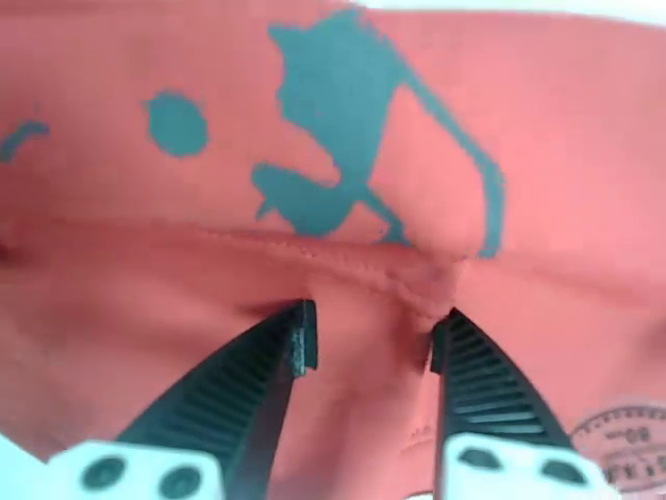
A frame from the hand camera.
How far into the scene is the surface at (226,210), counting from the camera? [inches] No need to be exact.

5

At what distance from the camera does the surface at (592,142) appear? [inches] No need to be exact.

4

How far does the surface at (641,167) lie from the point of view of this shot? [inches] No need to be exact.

5

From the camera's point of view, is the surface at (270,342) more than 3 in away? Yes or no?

Yes.

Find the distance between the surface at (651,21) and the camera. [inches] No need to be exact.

4

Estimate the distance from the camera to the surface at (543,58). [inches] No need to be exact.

4

